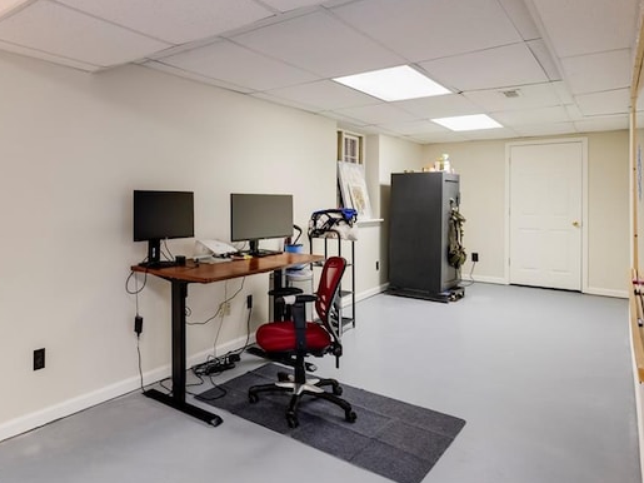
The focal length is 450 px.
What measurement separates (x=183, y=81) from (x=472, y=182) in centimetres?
521

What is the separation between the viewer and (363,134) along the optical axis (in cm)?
629

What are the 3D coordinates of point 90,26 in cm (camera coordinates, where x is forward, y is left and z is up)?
(207, 108, 100)

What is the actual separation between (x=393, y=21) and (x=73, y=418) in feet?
9.73

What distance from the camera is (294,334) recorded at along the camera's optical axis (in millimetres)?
2784

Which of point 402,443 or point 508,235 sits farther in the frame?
point 508,235

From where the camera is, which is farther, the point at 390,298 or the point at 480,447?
the point at 390,298

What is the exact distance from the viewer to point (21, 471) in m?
2.14

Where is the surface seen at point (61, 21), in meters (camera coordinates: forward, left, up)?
(2.01, 1.18, 1.00)

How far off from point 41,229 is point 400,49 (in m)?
2.44

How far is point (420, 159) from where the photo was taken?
7.58m

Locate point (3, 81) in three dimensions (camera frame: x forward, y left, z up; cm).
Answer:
(239, 174, 87)

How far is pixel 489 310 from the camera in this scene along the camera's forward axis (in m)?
5.52

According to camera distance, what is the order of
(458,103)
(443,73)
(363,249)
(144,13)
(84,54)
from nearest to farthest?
1. (144,13)
2. (84,54)
3. (443,73)
4. (458,103)
5. (363,249)

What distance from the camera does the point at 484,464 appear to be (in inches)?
91.3

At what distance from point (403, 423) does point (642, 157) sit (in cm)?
185

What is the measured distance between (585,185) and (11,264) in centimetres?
679

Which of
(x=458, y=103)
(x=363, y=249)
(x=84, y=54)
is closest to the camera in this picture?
(x=84, y=54)

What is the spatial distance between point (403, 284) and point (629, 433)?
384cm

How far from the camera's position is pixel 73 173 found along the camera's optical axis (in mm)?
2724

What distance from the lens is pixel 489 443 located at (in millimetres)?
2522

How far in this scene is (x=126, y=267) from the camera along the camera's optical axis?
121 inches
